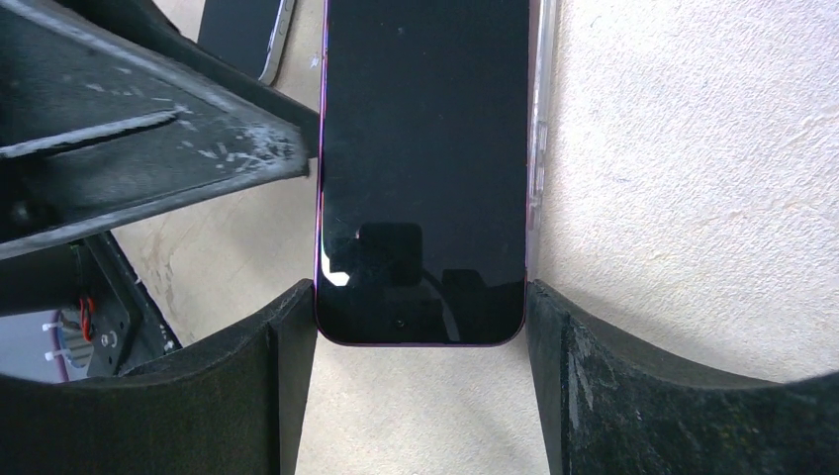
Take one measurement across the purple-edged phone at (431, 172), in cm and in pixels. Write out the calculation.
Real size ≈ 6.9 cm
Opposite edges: (319, 170), (527, 174)
Size in pixels = √((527 - 319)² + (174 - 170)²) = 208 px
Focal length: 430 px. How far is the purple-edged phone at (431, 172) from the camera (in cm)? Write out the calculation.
Distance = focal length · real size / size in pixels = 430 · 6.9 / 208 = 14.3 cm
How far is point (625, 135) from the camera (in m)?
0.142
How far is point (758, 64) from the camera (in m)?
0.122
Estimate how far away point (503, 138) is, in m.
0.144
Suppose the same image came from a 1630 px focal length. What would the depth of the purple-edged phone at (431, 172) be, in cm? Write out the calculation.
Distance = focal length · real size / size in pixels = 1630 · 6.9 / 208 = 54.1 cm
